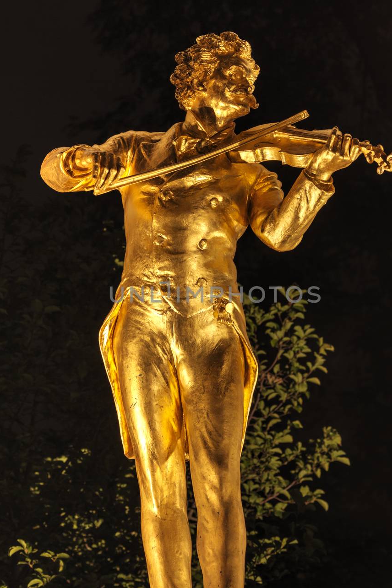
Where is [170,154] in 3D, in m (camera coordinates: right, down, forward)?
(-0.07, -0.40, 5.98)

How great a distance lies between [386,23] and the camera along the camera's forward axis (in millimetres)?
9141

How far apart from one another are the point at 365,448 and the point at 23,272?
1.66 meters

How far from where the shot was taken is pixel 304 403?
367 inches

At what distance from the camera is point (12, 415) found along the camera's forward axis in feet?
29.1

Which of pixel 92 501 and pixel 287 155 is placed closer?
pixel 287 155

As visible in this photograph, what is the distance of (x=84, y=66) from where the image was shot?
9363 millimetres

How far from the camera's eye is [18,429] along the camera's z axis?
29.2 ft

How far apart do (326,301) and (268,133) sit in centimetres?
360

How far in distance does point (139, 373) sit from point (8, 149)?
3.72 metres

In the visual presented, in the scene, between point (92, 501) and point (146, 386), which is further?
point (92, 501)

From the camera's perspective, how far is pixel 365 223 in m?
9.27

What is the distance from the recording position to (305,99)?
939 cm

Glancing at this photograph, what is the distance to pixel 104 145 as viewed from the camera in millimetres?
5971

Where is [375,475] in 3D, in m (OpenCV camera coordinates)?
(0.77, 0.78, 8.99)

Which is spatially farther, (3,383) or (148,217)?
(3,383)

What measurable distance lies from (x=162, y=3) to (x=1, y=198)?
3.86 feet

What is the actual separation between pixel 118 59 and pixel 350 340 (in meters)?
1.64

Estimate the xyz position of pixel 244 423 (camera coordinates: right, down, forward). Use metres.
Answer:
(0.13, 0.36, 5.76)

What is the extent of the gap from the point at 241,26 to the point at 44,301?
60.9 inches

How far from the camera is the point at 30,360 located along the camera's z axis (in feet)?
29.4
